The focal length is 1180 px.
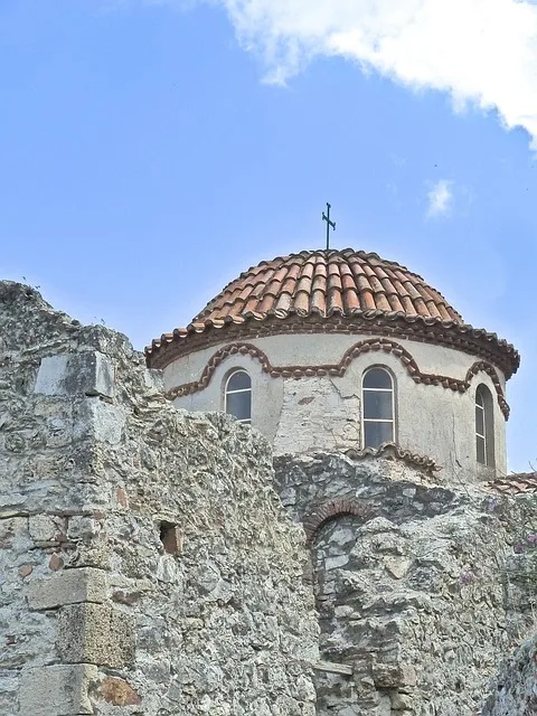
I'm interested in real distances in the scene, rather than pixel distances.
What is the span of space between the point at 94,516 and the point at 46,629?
25.8 inches

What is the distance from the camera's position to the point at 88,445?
6629 millimetres

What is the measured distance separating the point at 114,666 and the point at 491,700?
2.25 meters

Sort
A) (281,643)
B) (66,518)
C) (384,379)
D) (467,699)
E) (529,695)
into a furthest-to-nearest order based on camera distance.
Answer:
(384,379), (467,699), (281,643), (66,518), (529,695)

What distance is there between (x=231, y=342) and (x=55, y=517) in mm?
9482

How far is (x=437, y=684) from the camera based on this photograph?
9.86 m

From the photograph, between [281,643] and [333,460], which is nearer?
[281,643]

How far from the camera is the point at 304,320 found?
15.6m

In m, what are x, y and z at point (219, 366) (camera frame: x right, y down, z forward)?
(-0.66, 0.11, 15.96)

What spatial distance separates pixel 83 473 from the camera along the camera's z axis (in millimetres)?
6590

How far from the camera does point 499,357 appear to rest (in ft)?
55.1

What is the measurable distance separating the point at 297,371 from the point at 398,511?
3303 mm

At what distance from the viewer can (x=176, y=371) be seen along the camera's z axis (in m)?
16.6

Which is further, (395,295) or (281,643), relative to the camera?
(395,295)

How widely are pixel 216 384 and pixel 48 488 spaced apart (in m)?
9.34

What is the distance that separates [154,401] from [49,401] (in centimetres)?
76

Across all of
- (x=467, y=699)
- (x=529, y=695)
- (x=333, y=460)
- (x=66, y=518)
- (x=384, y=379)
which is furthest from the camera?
(x=384, y=379)

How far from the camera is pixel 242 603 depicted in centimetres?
767

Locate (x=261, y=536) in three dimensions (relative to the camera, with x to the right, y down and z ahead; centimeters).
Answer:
(-5, 123, 809)

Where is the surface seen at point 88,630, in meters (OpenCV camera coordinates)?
(-0.95, 1.45, 6.26)

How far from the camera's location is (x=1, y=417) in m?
6.91

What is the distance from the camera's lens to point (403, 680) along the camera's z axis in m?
9.42
